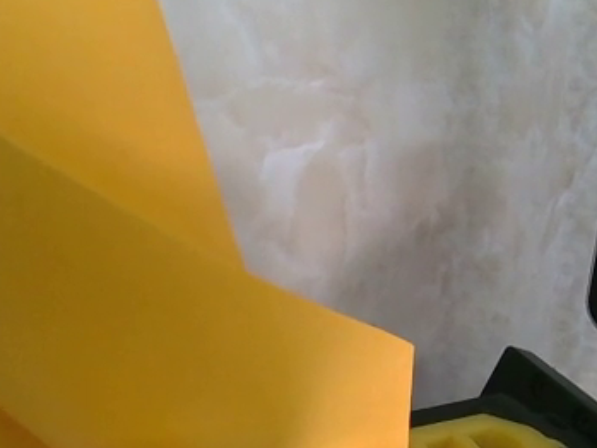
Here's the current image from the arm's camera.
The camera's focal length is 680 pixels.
Q1. Depth-wise, the surface at (370, 315) or the surface at (315, 426): which comes first?
A1. The surface at (315, 426)

Q2. If I drew a straight line from the surface at (591, 120) to the surface at (508, 318), how long would it be?
A2. 12.6 centimetres

Q3. How do the surface at (508, 318) and the surface at (247, 48) compare, which is closer to the camera?
A3. The surface at (247, 48)

Q4. am i right that the surface at (591, 120) is further from camera than the surface at (91, 329)
Write 1 for yes and 0 for no.
A4. 1

Q5. For the log: distance between the surface at (315, 426) and the surface at (356, 65)?
A5. 8.5 centimetres

Q6. Can you tell how far the surface at (356, 65) is from the camera?
A6. 15.4 centimetres

Q7. How long would a straight line from the surface at (247, 48) to the surface at (91, 329) be?
A7. 6.4 centimetres

